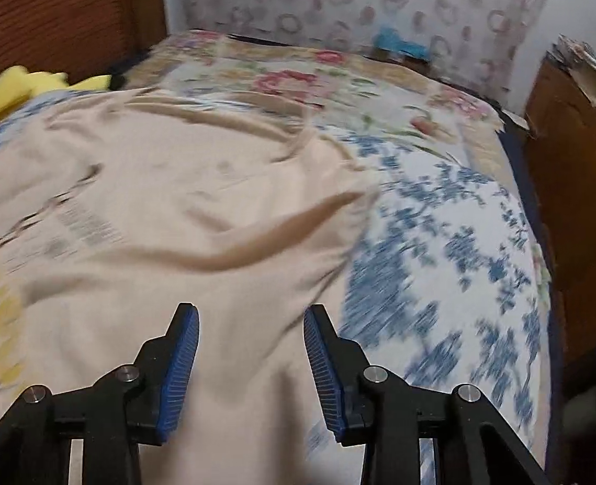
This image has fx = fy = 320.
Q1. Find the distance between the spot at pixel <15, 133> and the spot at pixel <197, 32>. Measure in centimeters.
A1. 125.8 cm

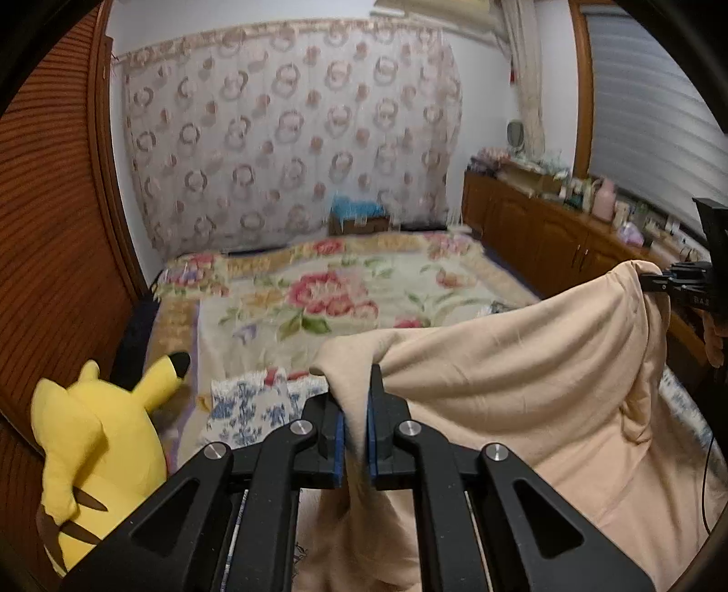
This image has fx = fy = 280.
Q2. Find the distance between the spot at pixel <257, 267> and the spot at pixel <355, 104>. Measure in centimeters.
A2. 126.3 cm

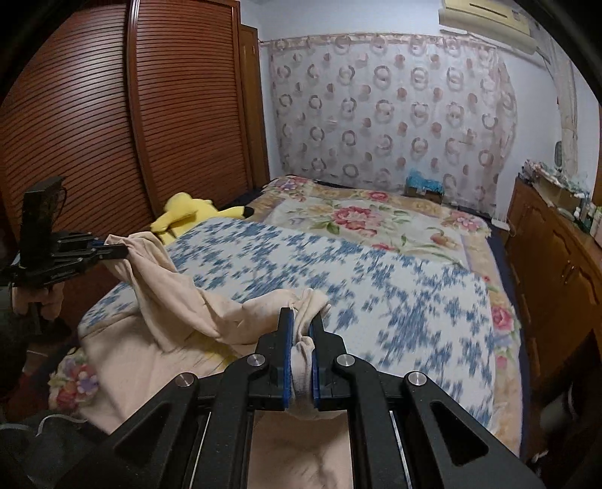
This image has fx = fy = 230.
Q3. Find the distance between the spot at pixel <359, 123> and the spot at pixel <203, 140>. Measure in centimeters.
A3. 137.4 cm

